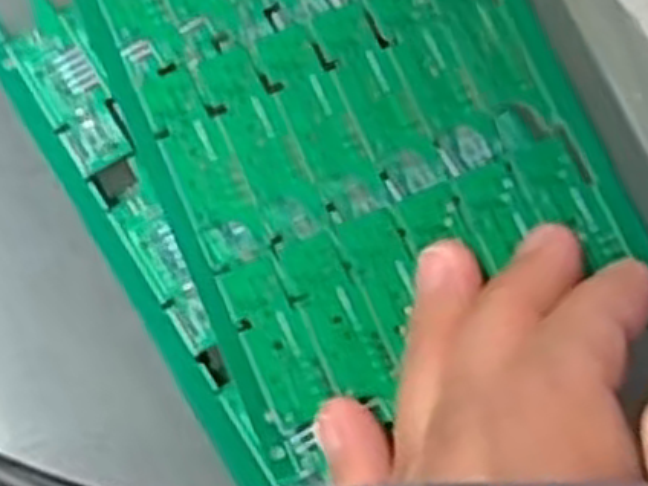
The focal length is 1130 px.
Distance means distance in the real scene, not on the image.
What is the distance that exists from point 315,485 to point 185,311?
0.043 metres

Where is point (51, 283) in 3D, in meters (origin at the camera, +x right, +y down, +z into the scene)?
(-0.058, 0.009, 0.235)

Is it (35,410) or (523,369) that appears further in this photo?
(35,410)

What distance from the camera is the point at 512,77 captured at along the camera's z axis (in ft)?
0.783

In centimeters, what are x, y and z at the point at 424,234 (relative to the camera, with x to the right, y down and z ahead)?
(2.0, -0.2, 23.0)

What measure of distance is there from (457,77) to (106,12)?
0.248 feet

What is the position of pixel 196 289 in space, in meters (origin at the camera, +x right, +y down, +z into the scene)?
(-0.026, 0.009, 0.226)

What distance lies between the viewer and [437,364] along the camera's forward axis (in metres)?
0.201

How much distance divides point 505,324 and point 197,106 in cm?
8.1

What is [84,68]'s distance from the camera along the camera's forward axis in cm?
23.7

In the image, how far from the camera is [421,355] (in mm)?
208

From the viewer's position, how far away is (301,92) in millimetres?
236

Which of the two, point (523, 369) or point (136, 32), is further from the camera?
point (136, 32)

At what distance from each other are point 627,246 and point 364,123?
0.191 ft

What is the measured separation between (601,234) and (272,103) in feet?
0.235

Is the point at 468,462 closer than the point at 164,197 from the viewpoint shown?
Yes

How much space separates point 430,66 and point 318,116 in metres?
0.026

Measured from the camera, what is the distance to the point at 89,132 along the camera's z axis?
233 millimetres

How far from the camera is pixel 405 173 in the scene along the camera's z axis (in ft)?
0.765

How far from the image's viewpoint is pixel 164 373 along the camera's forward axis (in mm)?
229

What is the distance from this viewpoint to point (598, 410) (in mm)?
168
